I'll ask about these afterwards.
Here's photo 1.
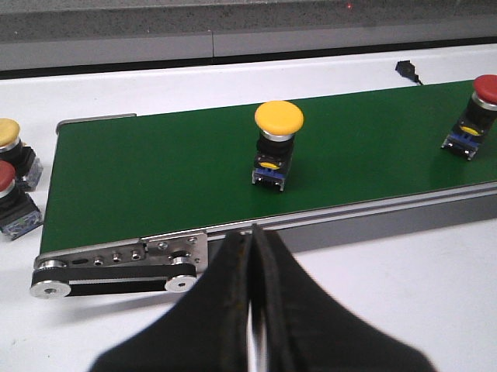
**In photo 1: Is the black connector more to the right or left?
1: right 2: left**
1: right

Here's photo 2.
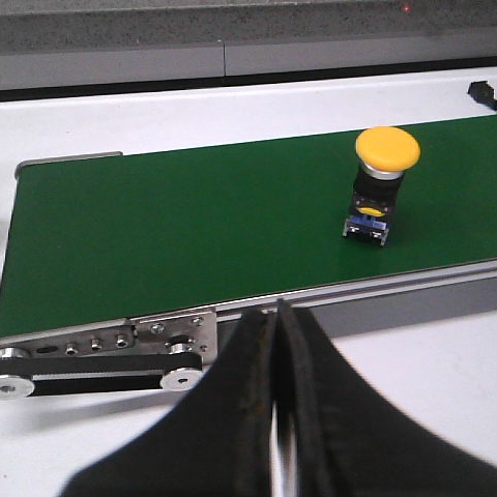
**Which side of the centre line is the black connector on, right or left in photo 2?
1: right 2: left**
1: right

